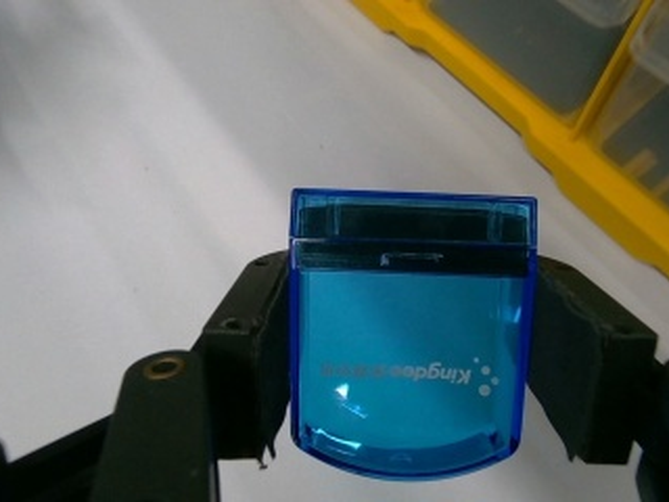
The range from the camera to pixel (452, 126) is 24.6 cm.
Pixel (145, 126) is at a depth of 28.6 cm.
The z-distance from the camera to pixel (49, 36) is 33.1 cm.
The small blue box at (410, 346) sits 8.4 cm from the camera.
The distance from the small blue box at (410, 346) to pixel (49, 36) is 36.8 cm.
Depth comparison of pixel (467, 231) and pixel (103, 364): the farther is pixel (103, 364).
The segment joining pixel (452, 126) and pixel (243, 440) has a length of 21.6 cm.
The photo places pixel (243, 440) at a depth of 6.9 cm.
